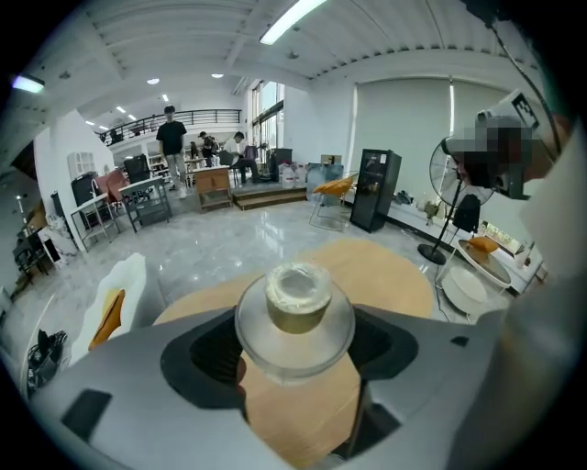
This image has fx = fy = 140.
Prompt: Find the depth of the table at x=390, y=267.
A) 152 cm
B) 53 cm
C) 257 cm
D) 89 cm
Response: B) 53 cm

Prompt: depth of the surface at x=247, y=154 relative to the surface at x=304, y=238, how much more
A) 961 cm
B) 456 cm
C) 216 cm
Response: B) 456 cm

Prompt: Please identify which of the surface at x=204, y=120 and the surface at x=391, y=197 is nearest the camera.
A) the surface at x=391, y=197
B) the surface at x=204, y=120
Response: A) the surface at x=391, y=197

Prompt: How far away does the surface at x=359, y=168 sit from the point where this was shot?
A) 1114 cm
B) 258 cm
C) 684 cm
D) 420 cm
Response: B) 258 cm

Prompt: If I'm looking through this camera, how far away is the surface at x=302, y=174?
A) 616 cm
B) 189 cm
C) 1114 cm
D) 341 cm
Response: D) 341 cm

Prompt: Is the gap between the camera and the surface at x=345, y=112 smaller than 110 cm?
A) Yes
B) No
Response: B) No

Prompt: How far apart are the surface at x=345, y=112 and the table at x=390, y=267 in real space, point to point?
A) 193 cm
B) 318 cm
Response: B) 318 cm

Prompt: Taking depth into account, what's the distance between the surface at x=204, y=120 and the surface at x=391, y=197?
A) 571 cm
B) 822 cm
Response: B) 822 cm

